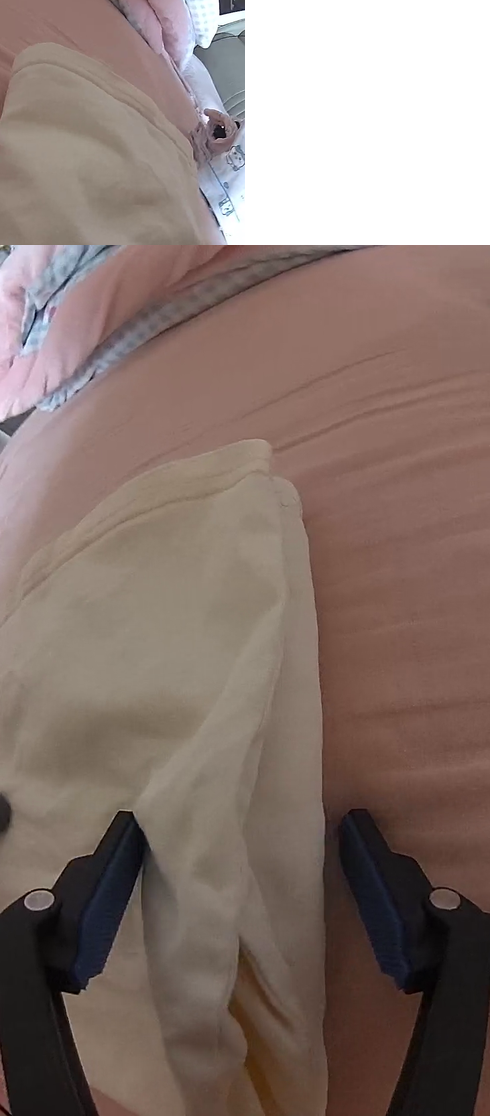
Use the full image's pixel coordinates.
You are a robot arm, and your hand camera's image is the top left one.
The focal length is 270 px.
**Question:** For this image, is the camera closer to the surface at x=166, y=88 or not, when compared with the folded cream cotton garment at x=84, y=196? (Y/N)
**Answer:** N

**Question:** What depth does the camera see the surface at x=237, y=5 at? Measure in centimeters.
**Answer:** 214.2 centimeters

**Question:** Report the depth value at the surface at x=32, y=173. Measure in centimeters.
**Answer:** 10.2 centimeters

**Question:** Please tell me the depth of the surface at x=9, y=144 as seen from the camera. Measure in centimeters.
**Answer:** 10.9 centimeters

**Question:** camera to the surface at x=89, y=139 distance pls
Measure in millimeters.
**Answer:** 132 millimeters

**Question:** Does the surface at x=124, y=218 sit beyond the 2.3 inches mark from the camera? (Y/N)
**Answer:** Y

